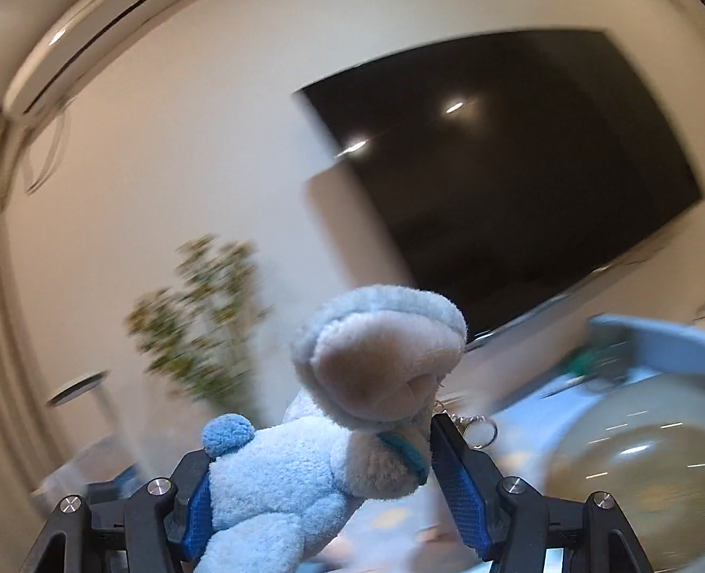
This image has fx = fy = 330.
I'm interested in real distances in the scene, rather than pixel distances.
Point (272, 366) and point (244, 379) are 73 millimeters apart.
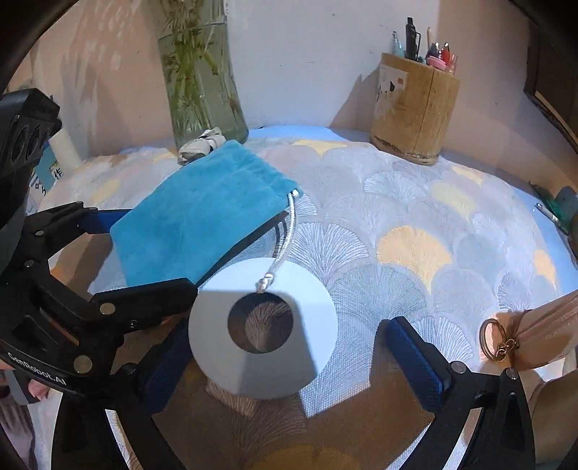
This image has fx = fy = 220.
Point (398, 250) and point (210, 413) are 140 millimeters apart.
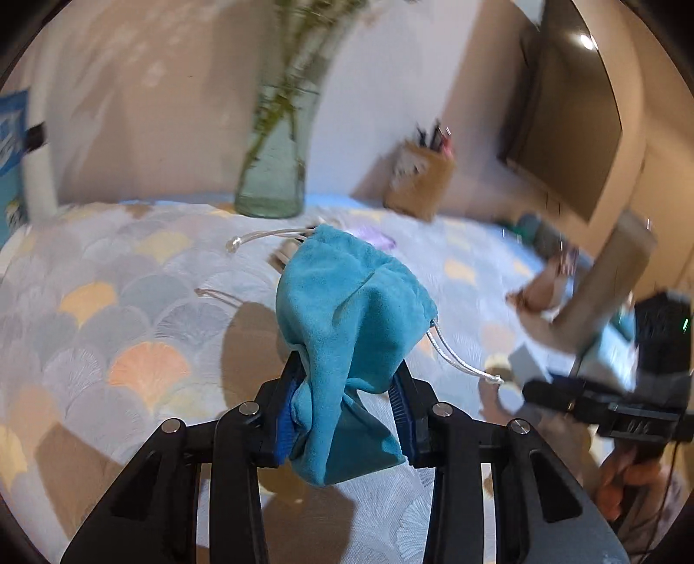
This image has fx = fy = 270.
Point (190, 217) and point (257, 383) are 210 millimeters apart.
